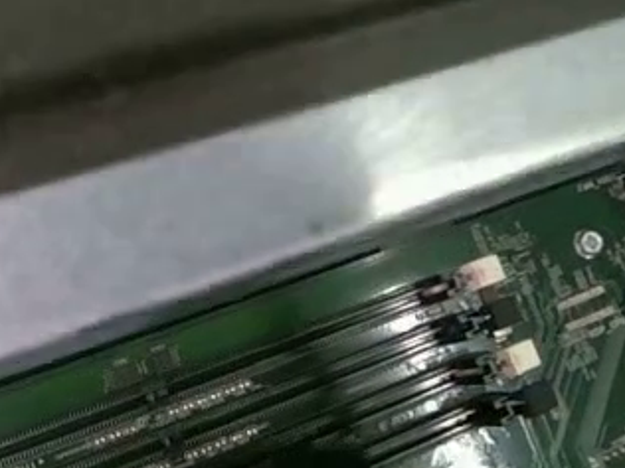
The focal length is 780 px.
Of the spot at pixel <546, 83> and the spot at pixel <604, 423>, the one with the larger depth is the spot at pixel <604, 423>.
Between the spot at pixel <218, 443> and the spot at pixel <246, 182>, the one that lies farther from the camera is the spot at pixel <218, 443>.
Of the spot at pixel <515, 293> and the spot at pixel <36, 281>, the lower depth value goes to the spot at pixel <36, 281>.
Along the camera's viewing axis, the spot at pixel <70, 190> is 3.5 cm out.
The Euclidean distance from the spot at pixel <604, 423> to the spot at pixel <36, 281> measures 19.7 cm.
